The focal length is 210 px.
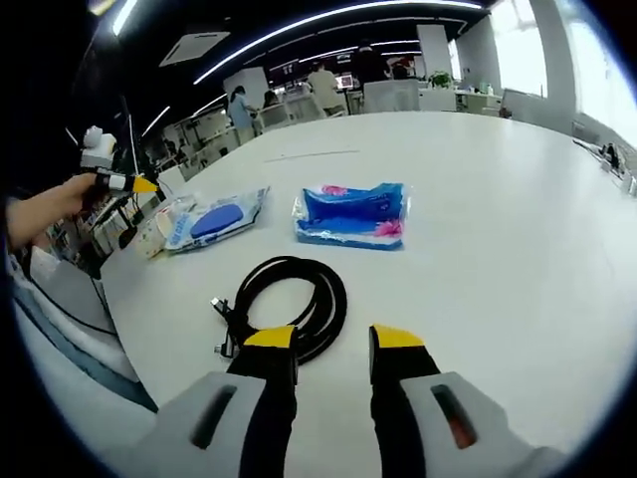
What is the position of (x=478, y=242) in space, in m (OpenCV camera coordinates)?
(0.158, 0.011, 0.183)

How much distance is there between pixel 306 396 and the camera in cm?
11.4

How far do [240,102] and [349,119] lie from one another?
3.299 metres

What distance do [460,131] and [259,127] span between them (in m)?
3.724

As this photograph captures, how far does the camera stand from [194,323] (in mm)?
181

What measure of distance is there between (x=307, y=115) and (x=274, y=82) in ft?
5.340

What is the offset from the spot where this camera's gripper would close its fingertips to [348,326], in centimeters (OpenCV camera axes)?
(0.4, 1.9, 2.7)

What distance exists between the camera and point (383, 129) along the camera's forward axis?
1.948 ft

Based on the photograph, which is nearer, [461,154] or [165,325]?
[165,325]

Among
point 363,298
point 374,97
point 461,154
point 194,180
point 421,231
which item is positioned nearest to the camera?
point 363,298

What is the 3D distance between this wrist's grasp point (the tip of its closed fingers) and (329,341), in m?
0.031

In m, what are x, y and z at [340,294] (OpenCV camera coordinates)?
(0.010, 0.051, 0.169)

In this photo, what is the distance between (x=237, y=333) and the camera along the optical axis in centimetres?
15.1

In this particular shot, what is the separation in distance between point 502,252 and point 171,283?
1.396 ft

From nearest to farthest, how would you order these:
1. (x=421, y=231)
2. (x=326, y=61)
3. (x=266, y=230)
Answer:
1. (x=421, y=231)
2. (x=266, y=230)
3. (x=326, y=61)

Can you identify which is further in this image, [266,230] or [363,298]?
[266,230]

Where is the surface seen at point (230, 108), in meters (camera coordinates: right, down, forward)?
(-1.808, -2.279, 3.050)

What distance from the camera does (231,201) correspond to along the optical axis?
36.9cm

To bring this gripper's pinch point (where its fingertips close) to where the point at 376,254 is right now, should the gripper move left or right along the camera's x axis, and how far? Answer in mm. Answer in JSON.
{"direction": "right", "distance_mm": 37}

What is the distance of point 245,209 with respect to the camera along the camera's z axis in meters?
0.335

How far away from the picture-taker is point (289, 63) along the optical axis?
2.670 meters

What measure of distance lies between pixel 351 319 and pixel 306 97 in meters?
2.463

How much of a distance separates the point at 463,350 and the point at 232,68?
6405 mm

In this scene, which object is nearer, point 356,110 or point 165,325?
point 165,325

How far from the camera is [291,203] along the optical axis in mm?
332

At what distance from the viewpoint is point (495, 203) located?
0.723ft

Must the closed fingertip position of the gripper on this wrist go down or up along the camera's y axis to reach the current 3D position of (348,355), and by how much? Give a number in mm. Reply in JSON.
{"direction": "down", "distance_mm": 34}
